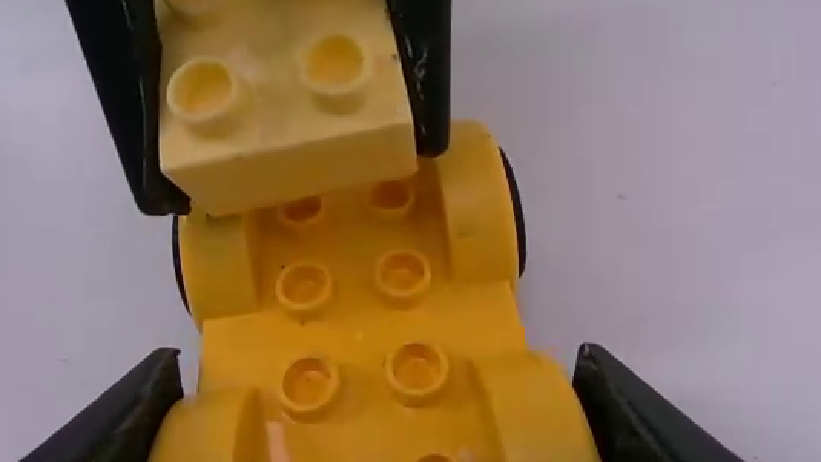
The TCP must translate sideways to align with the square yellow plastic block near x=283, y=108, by 13 millimeters left.
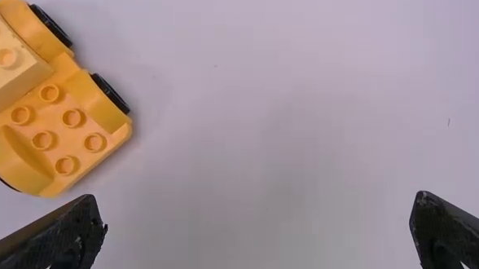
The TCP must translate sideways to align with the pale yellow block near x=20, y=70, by 103 millimeters left.
